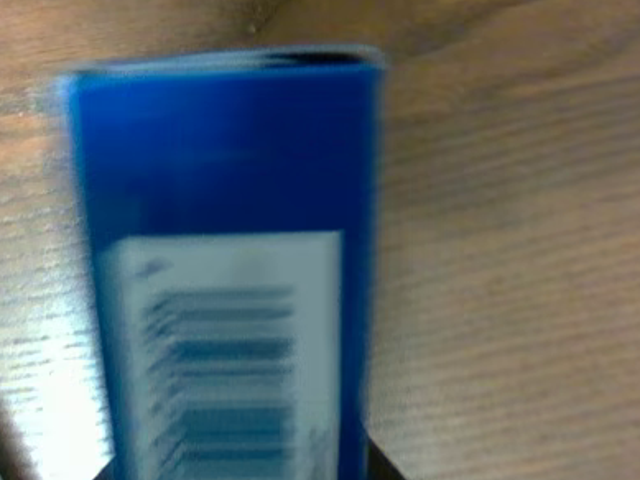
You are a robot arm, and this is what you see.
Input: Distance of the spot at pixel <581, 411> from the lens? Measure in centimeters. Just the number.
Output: 17.0
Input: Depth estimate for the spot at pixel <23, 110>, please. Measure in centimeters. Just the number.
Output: 13.2
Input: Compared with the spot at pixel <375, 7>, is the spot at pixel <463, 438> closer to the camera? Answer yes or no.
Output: no
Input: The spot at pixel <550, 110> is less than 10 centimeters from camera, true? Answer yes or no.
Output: no
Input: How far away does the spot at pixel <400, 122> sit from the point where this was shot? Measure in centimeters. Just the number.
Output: 14.5
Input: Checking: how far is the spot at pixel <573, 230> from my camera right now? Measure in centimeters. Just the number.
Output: 15.7
